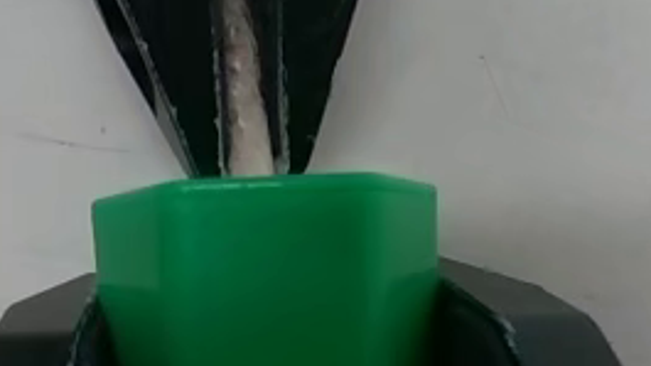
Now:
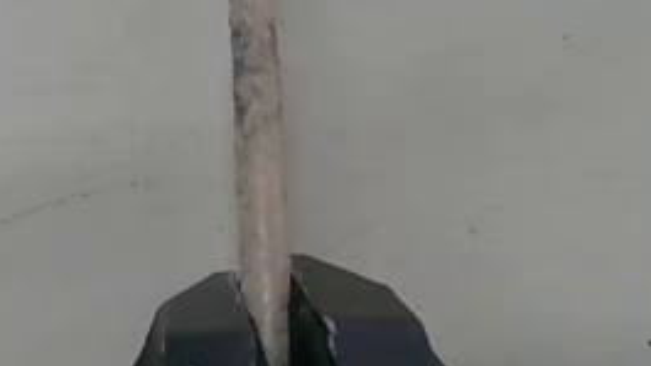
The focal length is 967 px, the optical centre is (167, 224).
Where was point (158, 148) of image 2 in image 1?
hidden
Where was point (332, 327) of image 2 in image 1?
on the gripper
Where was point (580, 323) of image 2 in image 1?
out of view
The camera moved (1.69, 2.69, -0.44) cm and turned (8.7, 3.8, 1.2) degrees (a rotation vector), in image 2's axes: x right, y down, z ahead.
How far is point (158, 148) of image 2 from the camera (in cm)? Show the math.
Same point in image 1: hidden, so can't triangulate
Depth ≈ 10.7 cm
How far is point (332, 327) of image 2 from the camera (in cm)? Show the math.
Same point in image 1: it moves with the camera, so can't triangulate
Depth ≈ 7.8 cm
